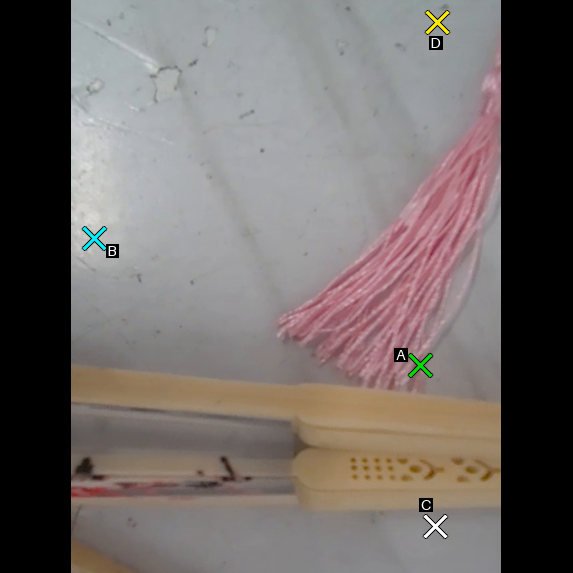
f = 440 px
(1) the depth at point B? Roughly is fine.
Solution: 11 cm
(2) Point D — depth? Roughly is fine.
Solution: 12 cm
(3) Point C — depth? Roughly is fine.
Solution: 10 cm
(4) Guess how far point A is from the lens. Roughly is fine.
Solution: 10 cm
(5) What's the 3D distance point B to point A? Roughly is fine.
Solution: 8 cm
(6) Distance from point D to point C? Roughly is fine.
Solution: 12 cm
